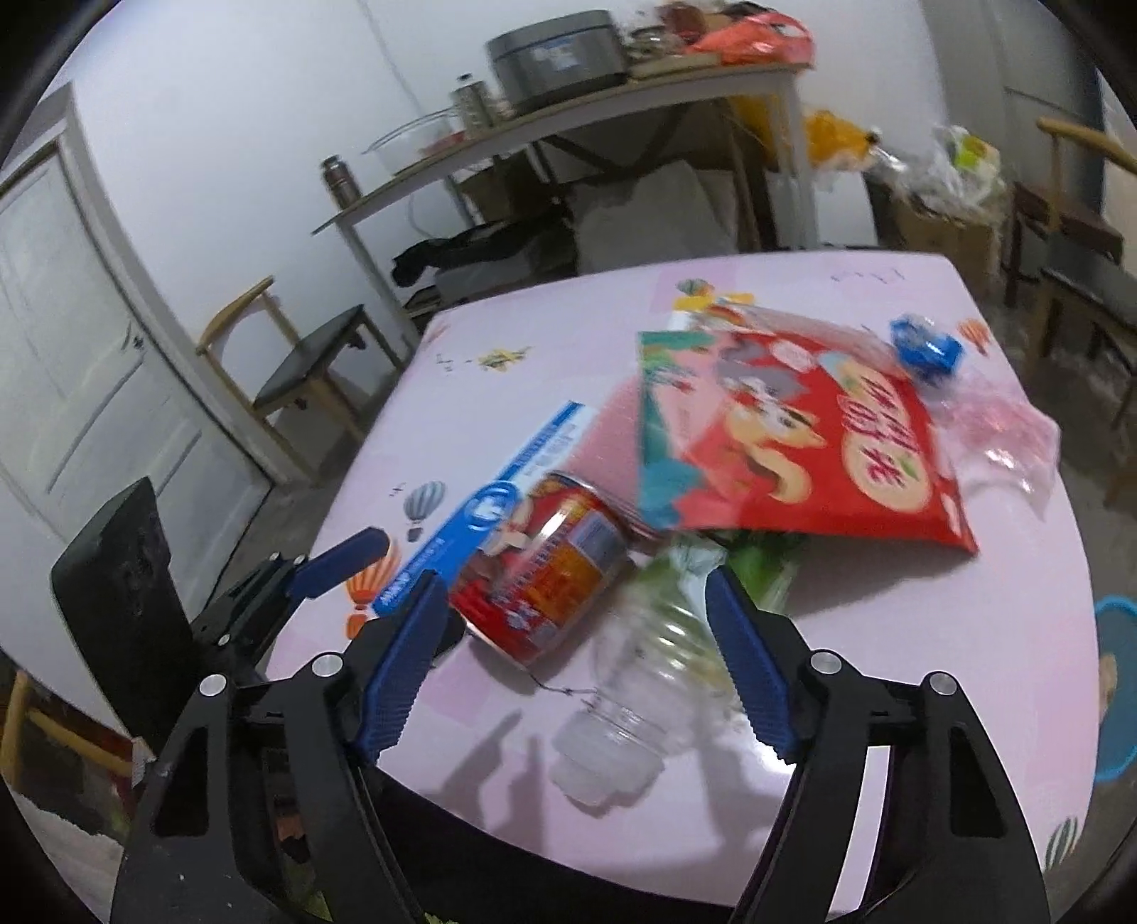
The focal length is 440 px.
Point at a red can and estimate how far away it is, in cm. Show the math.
Pixel: (546, 563)
Endpoints: (482, 638), (602, 498)
Size in pixels = √((602 − 482)² + (638 − 498)²) = 184 px
Actual size ≈ 8.8 cm
Depth = focal length × actual size / size in pixels = 440 × 8.8 / 184 = 21.0 cm
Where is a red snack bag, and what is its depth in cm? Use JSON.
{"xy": [775, 425], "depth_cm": 18.1}
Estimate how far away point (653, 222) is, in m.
1.137
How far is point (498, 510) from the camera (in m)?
0.266
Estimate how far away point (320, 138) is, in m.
1.227
